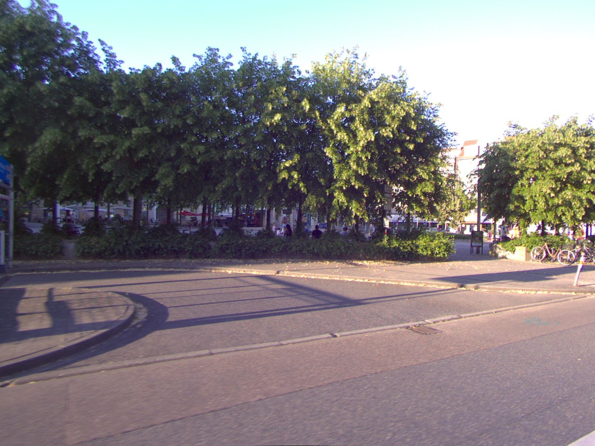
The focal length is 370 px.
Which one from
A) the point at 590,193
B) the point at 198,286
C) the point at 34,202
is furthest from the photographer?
the point at 590,193

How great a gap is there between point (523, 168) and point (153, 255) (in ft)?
56.4

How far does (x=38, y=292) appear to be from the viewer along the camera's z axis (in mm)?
6818

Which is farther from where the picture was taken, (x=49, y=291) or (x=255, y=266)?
(x=255, y=266)

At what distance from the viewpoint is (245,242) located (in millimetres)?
13899

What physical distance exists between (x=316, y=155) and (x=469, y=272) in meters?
6.61

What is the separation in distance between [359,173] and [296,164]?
103 inches

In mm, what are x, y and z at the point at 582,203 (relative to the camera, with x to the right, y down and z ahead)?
(14720, -944, 18834)

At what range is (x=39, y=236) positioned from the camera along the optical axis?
1227cm

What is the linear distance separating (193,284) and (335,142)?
7935 mm

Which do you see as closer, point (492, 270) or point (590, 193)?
point (492, 270)

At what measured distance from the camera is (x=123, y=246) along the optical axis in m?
12.8

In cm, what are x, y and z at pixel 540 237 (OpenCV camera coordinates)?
(1188, 69, 1777)

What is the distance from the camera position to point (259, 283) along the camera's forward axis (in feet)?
29.3

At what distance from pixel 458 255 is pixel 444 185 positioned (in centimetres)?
322

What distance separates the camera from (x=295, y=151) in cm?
1300

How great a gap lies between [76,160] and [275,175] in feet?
21.5

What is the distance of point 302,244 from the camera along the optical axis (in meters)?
14.5

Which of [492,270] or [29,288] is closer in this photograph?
[29,288]

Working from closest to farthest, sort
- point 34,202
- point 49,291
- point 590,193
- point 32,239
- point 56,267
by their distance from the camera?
point 49,291 < point 56,267 < point 32,239 < point 34,202 < point 590,193

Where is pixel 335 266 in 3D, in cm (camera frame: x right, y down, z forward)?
(121, 133, 1157)

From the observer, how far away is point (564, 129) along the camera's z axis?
17703 millimetres

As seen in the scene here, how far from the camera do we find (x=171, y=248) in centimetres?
1337
